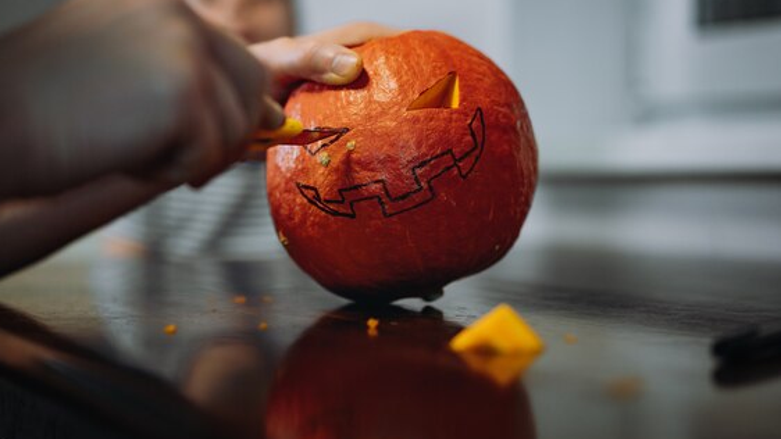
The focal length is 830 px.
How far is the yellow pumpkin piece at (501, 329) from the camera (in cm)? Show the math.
Endpoints: (449, 344), (543, 344)
Real span ≈ 4.8 cm
Apparent span = 543 - 449 = 94 px
Distance = focal length · real span / apparent span = 830 · 4.8 / 94 = 42.4 cm
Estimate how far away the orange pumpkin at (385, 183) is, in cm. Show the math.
Endpoints: (406, 31), (404, 299)
Real span ≈ 18.2 cm
Apparent span = √((406 - 404)² + (299 - 31)²) = 268 px
Distance = focal length · real span / apparent span = 830 · 18.2 / 268 = 56.4 cm
